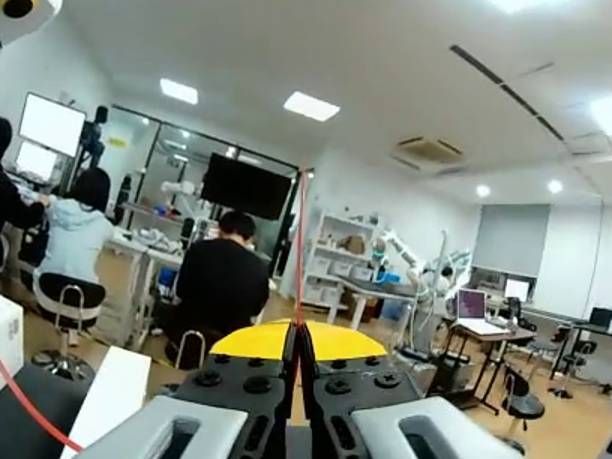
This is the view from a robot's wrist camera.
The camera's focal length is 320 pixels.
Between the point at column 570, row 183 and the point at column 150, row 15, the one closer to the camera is the point at column 150, row 15.
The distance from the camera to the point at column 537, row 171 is 3.36m.
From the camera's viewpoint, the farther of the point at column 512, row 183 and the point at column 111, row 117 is the point at column 111, row 117.
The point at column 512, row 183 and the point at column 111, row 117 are 7.01m apart.
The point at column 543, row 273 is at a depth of 4.06m.
